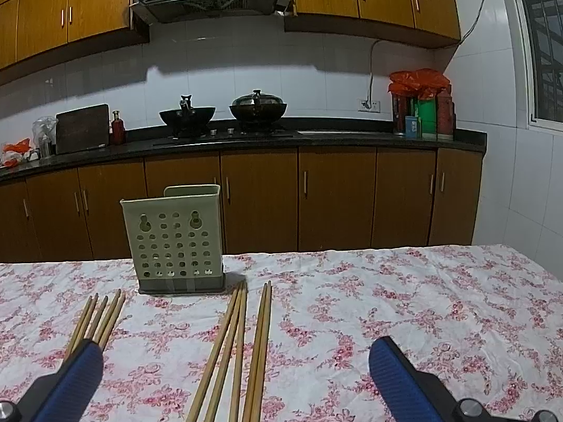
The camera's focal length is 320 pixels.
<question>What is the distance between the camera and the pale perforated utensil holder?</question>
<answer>approximately 430 mm</answer>
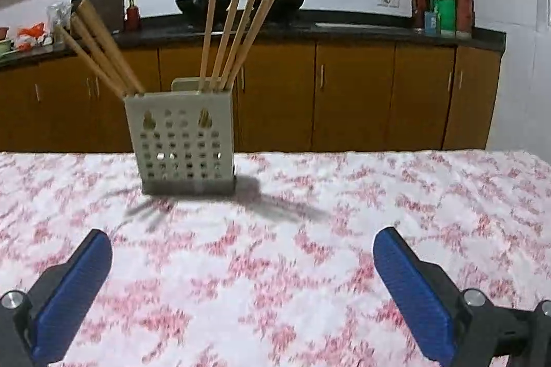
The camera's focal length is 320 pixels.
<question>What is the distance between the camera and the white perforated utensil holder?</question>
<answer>approximately 386 mm</answer>
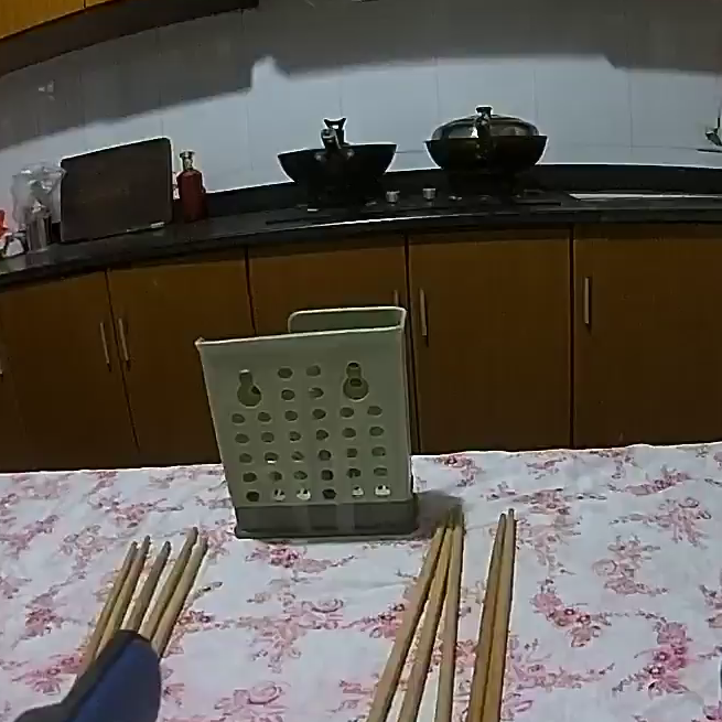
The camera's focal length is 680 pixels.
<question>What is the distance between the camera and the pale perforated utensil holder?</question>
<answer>approximately 433 mm</answer>
